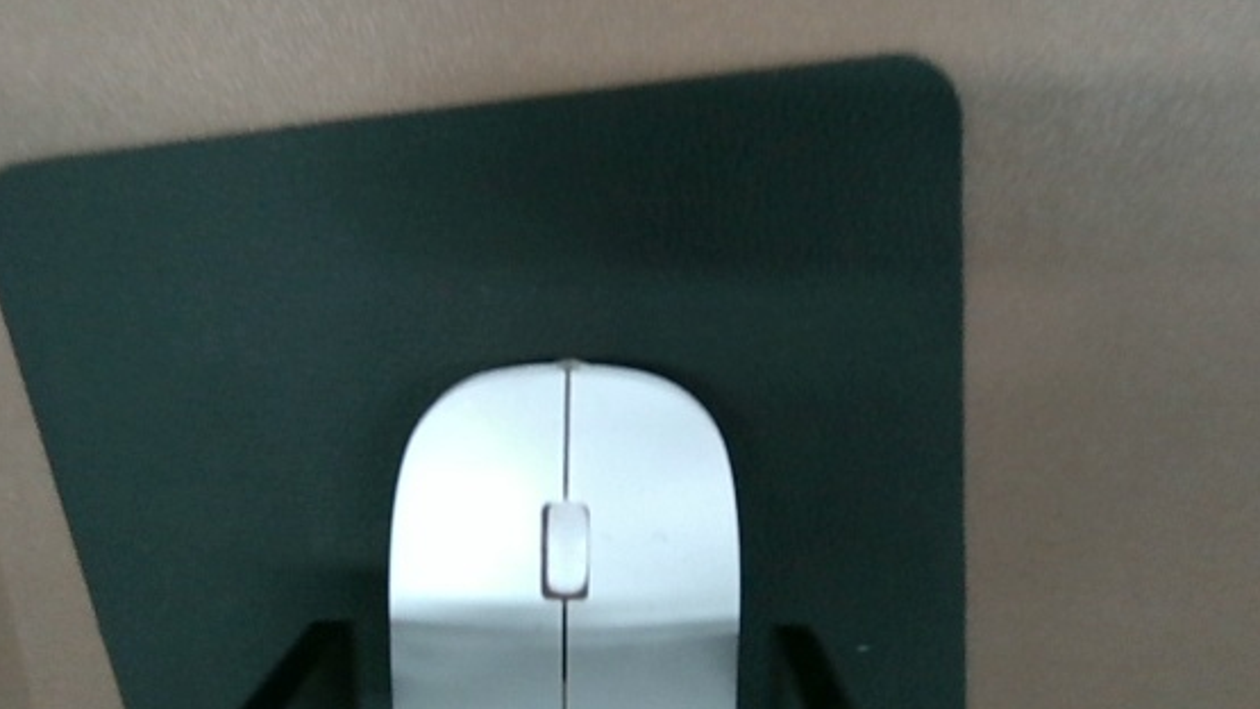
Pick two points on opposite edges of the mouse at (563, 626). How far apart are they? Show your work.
Physical size ≈ 5.7 cm
Edges: (391, 626), (738, 626)
Size in pixels = 738 - 391 = 347 px
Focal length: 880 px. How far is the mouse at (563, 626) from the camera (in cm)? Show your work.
Depth = focal length * physical size / size in pixels = 880 * 5.7 / 347 = 14.5 cm
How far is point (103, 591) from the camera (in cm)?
16.2
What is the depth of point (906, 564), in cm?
16.4
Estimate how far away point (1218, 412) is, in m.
0.158
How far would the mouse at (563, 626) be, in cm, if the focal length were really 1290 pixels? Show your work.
Depth = focal length * physical size / size in pixels = 1290 * 5.7 / 347 = 21.2 cm
